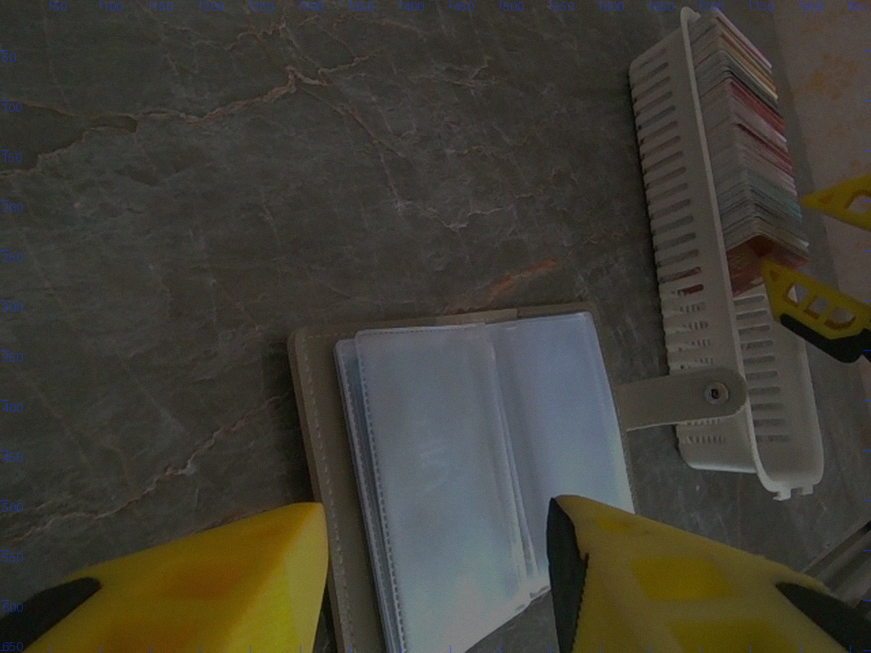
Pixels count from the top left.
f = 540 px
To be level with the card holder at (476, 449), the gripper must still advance 7.2 centimeters.
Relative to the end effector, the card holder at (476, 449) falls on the right.
